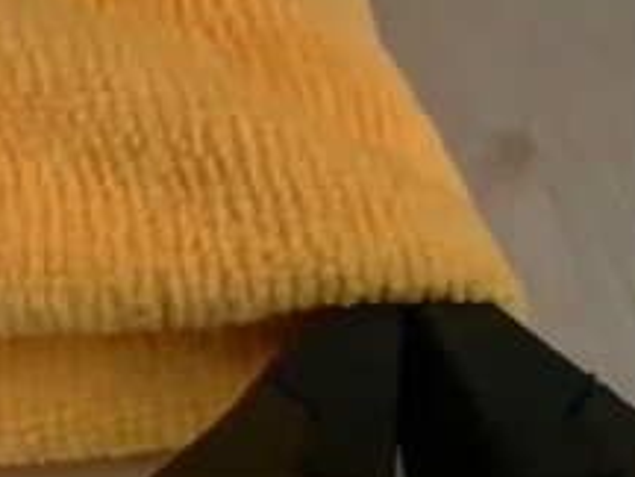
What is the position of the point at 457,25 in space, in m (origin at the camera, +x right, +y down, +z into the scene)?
(0.021, -0.032, 0.139)

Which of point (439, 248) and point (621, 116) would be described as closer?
point (439, 248)

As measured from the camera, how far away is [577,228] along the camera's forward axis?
121 millimetres

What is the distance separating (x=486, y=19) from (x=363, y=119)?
5.1 cm

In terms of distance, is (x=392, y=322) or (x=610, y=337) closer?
(x=392, y=322)

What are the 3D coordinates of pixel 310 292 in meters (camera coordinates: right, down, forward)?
(-0.001, 0.005, 0.091)

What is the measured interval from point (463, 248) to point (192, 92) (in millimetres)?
31

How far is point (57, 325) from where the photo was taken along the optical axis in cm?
9.1

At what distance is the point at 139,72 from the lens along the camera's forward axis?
3.74 inches

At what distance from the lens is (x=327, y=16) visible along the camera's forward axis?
10.3 cm

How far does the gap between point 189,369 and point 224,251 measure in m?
0.018

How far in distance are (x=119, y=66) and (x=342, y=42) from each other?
0.080ft

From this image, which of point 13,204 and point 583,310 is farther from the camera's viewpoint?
point 583,310

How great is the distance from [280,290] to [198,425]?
0.068ft

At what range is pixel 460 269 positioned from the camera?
0.094 metres

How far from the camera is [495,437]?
0.069 m

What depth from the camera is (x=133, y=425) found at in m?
0.102

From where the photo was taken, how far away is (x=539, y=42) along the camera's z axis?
138 mm

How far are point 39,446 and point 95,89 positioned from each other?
0.038 m

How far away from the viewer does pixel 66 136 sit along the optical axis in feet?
0.303

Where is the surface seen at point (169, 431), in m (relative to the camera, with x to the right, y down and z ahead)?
(-0.016, 0.020, 0.102)
